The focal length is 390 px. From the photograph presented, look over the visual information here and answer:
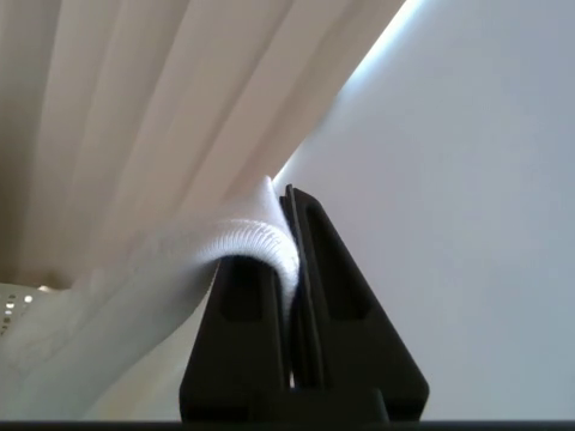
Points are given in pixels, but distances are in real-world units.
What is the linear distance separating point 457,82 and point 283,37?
36.6cm

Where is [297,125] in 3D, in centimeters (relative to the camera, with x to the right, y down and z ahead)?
(2.5, -24.2, 105.0)

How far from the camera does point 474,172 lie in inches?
30.97

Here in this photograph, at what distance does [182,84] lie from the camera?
2.654 feet

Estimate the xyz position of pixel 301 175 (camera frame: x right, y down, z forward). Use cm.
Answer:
(3.6, -11.4, 112.2)

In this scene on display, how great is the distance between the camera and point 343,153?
3.332ft

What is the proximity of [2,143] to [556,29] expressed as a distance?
1051mm

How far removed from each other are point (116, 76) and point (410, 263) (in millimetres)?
718

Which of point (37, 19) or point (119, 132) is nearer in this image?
point (37, 19)

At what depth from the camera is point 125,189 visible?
0.968 metres

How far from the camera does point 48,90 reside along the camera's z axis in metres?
0.684

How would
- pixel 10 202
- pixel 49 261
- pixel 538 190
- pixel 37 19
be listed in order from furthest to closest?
pixel 49 261
pixel 10 202
pixel 538 190
pixel 37 19

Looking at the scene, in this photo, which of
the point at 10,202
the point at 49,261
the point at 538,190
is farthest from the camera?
the point at 49,261

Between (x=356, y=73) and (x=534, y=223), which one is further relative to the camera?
(x=356, y=73)

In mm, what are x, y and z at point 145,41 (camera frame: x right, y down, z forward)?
(-266, -328, 705)

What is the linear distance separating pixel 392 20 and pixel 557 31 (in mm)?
331

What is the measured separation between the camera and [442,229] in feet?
2.698

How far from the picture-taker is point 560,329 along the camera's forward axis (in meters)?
0.665

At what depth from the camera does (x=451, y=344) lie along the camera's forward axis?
31.46 inches

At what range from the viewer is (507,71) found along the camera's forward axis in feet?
2.480

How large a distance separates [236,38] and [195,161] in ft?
1.106

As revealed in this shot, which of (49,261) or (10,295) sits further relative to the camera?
(49,261)

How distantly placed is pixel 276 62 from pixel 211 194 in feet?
1.422
